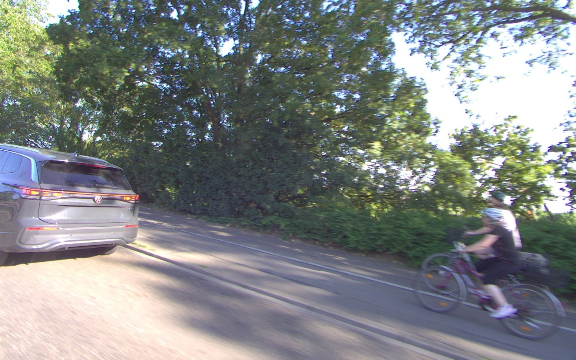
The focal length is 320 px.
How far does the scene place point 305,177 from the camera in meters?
9.41

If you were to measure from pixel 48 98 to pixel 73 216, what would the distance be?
897 inches

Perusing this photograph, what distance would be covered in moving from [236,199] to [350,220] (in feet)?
12.6

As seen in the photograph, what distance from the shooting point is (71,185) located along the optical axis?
12.3ft

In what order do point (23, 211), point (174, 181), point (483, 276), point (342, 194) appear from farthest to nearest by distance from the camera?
point (174, 181) → point (342, 194) → point (483, 276) → point (23, 211)

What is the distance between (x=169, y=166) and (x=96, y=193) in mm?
9231

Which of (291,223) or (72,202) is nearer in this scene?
(72,202)

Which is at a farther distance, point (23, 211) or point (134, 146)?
point (134, 146)

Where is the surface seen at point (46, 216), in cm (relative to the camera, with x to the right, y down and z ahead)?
(-271, 40, 350)

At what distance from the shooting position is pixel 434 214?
28.4 feet

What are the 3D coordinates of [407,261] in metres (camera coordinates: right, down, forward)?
(2.86, 1.89, 7.59)

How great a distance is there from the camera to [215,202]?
35.6 feet

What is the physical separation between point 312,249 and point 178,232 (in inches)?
142

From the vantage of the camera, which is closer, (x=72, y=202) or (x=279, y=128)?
(x=72, y=202)

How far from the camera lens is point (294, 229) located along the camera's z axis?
9.17 metres

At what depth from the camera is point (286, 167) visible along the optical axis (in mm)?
9915

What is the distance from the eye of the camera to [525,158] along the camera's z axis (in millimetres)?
11278

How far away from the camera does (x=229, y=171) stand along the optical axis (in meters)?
10.6

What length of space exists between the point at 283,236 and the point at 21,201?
6.41m

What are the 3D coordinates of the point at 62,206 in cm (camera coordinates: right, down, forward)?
(-260, 30, 361)

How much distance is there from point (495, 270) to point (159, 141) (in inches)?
444

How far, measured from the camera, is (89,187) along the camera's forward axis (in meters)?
3.91

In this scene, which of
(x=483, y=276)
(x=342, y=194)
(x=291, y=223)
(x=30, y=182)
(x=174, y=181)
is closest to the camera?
(x=30, y=182)
